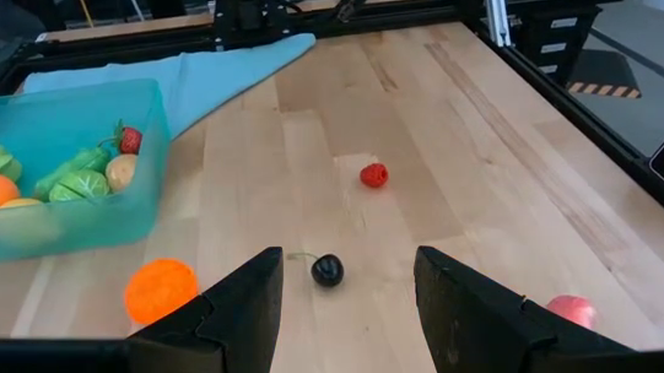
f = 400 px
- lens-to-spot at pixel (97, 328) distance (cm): 29.0
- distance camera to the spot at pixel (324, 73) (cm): 56.2
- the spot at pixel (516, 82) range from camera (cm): 52.9
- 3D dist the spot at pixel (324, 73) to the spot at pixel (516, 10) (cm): 36.1
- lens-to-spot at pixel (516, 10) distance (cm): 67.4
